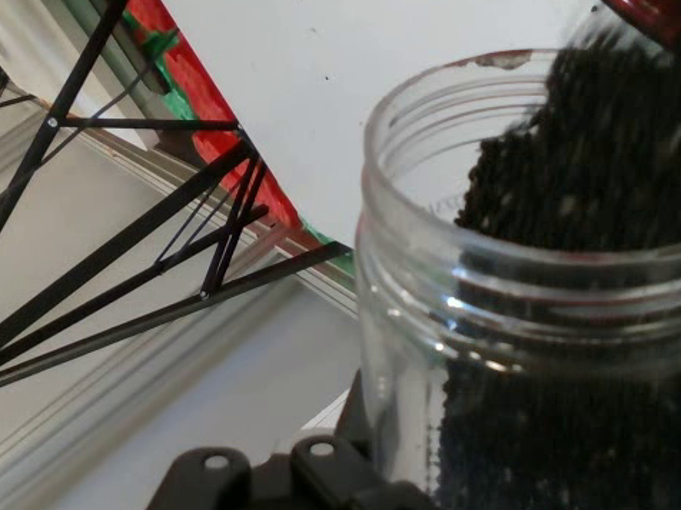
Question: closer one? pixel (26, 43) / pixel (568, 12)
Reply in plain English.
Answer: In this photo, of pixel (26, 43) and pixel (568, 12), the one closer to the camera is pixel (568, 12).

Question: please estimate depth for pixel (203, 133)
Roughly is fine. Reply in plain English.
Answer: Relative to the camera, pixel (203, 133) sits at a depth of 1198 mm.

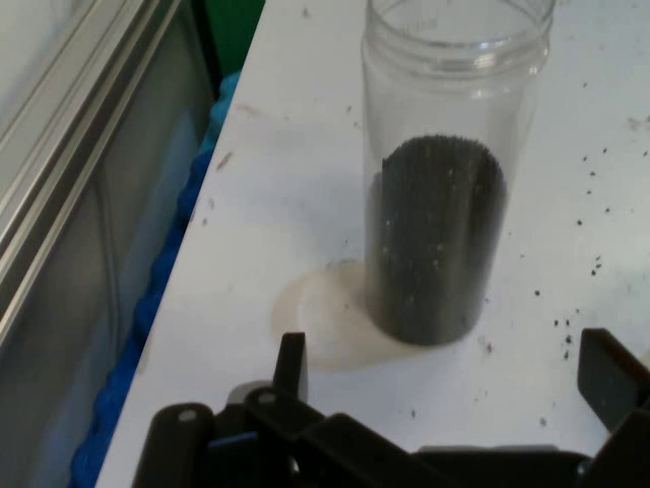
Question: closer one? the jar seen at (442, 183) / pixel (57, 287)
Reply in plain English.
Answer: In this photo, of the jar seen at (442, 183) and pixel (57, 287), the one closer to the camera is the jar seen at (442, 183).

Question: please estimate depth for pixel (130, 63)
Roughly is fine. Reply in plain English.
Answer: Relative to the camera, pixel (130, 63) sits at a depth of 560 mm.

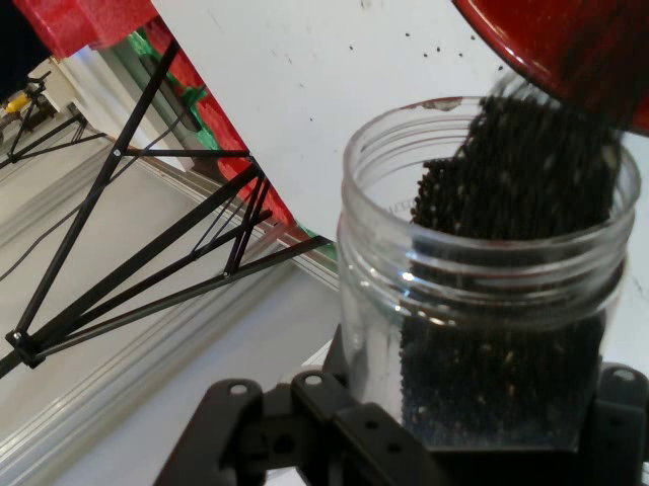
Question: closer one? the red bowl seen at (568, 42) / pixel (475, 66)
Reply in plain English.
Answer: In this photo, of the red bowl seen at (568, 42) and pixel (475, 66), the one closer to the camera is the red bowl seen at (568, 42).

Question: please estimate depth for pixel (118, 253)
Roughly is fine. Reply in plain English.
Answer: Relative to the camera, pixel (118, 253) sits at a depth of 1659 mm.

